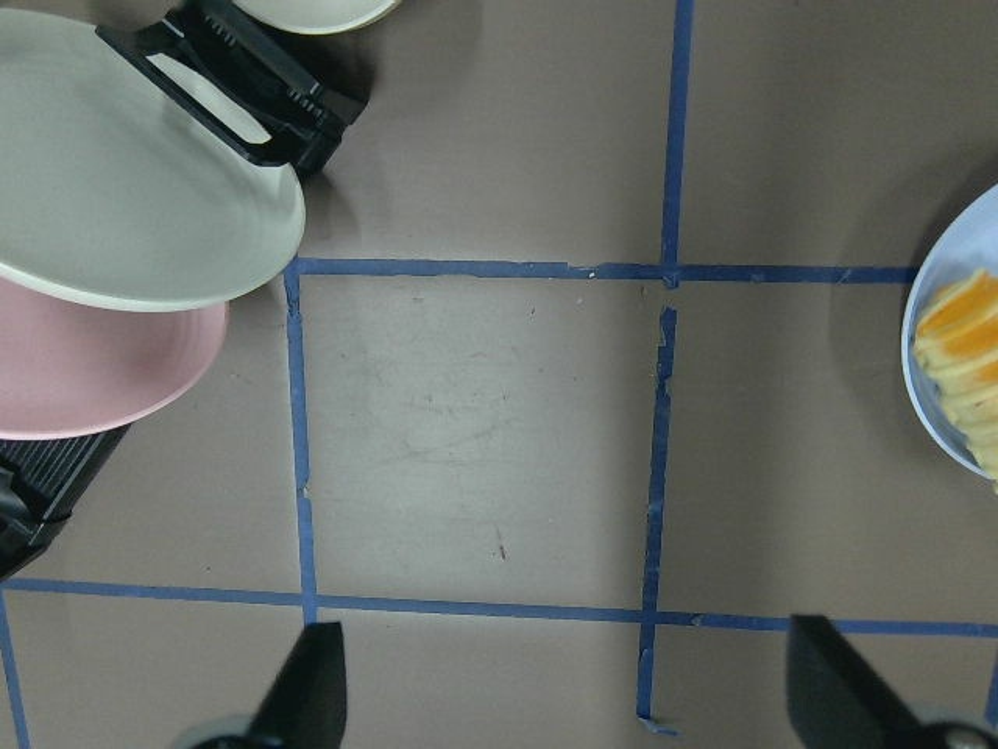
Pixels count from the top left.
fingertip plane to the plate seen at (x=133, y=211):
22.4 cm
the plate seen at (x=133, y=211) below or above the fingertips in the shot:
Above
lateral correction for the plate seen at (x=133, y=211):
Left
